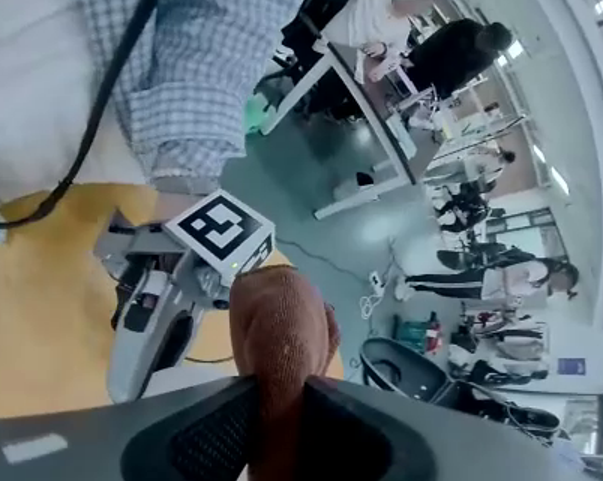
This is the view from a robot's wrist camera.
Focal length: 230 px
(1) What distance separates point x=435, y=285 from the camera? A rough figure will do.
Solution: about 2.1 m
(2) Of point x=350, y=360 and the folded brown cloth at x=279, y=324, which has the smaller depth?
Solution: the folded brown cloth at x=279, y=324
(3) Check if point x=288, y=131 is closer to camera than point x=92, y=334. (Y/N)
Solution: N
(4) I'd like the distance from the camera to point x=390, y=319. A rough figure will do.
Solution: about 2.1 m
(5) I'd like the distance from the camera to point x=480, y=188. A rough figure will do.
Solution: about 3.4 m
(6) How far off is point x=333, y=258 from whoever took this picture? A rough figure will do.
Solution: about 1.8 m
